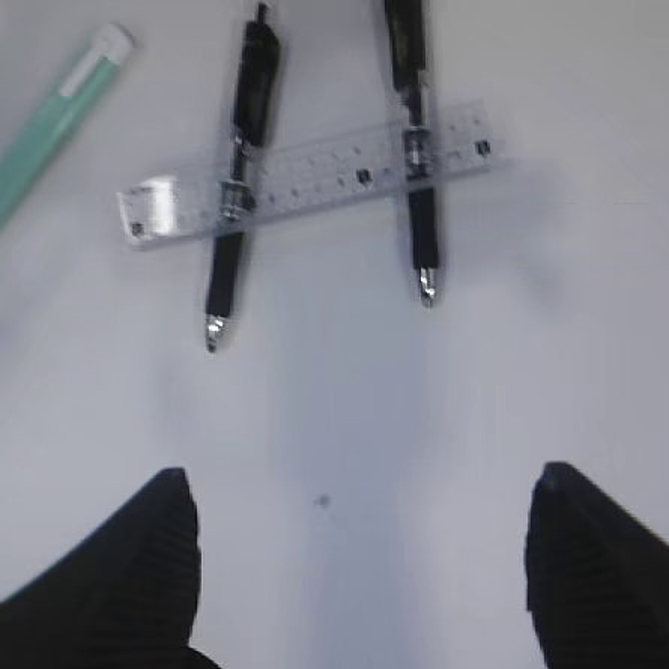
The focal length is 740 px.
[INFO] forward reach from the fingertips to the ruler @ 316,178: 20.8 centimetres.
[INFO] the ruler @ 316,178 left/right of gripper: Left.
[INFO] the ruler @ 316,178 vert. offset from the gripper axis, wrist cam: Up by 0.5 centimetres.
